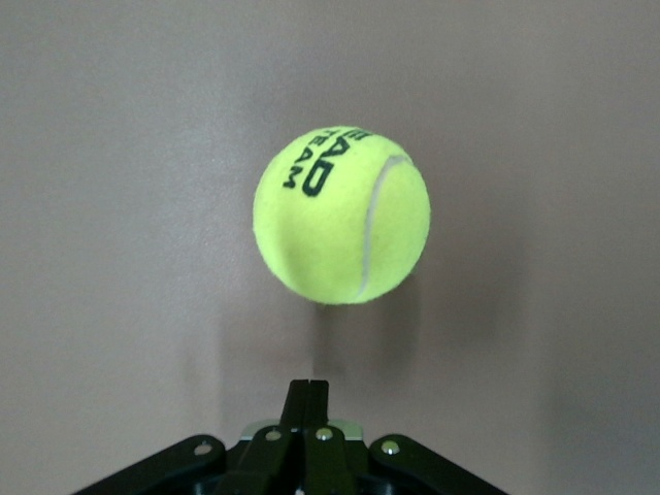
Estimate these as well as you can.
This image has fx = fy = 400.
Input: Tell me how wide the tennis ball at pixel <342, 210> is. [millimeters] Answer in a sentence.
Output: The breadth of the tennis ball at pixel <342, 210> is about 61 mm.
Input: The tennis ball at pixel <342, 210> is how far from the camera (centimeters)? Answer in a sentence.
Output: The tennis ball at pixel <342, 210> appears at a camera distance of 12.2 cm.
